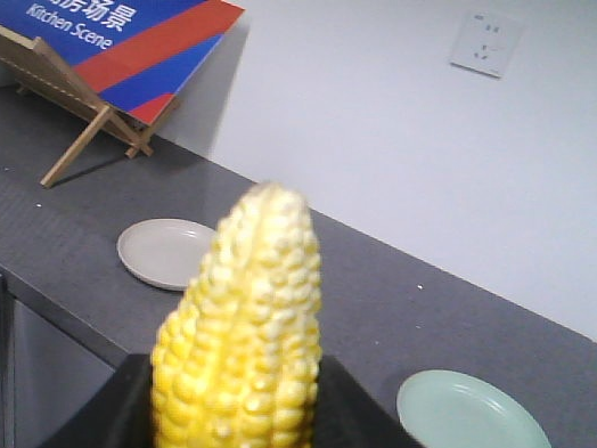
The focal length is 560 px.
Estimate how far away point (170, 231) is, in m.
0.999
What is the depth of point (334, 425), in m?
0.095
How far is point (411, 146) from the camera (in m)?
1.036
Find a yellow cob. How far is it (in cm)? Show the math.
Position in the image: (237, 352)
Opposite edges: (153, 363), (317, 370)
Span in the image = sqrt((317 - 153)^2 + (370 - 363)^2) = 164 px
Real span: about 3.3 cm
Distance = focal length * real span / span in the image = 560 * 3.3 / 164 = 11.3 cm
